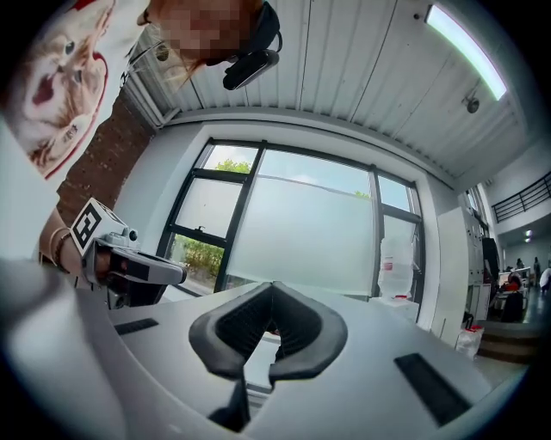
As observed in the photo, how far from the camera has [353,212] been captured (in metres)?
1.565

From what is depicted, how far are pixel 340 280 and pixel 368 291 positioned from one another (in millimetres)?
415

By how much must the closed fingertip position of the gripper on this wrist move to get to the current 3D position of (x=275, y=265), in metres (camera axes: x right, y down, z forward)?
(0.023, 0.488, 1.279)

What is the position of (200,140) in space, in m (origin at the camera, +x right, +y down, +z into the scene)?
(-1.141, -1.193, 1.699)

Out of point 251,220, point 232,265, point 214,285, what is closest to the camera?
point 214,285

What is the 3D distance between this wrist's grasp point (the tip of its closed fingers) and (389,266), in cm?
115.5

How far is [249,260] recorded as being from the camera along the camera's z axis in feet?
4.610

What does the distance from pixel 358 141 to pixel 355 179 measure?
561 mm

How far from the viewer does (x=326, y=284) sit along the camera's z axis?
1.308m

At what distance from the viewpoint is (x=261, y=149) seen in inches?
71.68

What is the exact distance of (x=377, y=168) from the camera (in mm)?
1749

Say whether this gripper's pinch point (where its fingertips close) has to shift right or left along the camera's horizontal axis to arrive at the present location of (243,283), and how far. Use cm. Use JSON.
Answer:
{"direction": "left", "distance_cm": 33.0}

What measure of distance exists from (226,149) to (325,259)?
2153mm

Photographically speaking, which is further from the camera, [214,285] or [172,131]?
[172,131]

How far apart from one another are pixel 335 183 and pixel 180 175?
215.4 cm

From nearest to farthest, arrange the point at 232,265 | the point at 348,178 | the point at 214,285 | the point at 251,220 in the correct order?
the point at 214,285, the point at 232,265, the point at 251,220, the point at 348,178

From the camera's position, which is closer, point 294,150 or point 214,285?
point 214,285

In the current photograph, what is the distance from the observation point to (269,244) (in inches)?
57.50

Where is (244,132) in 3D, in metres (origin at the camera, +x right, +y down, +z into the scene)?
(-0.447, -1.281, 1.751)

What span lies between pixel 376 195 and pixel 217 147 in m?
2.579

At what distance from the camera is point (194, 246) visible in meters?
1.449

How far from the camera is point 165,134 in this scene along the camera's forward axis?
5.558 ft

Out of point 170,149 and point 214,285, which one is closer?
point 214,285

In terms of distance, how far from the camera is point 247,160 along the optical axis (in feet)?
5.950

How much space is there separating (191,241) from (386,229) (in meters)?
2.600

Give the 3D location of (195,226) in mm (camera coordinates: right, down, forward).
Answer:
(-991, 119, 1499)

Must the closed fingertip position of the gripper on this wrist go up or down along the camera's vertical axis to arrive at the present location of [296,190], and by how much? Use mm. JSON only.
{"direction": "up", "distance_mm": 404}
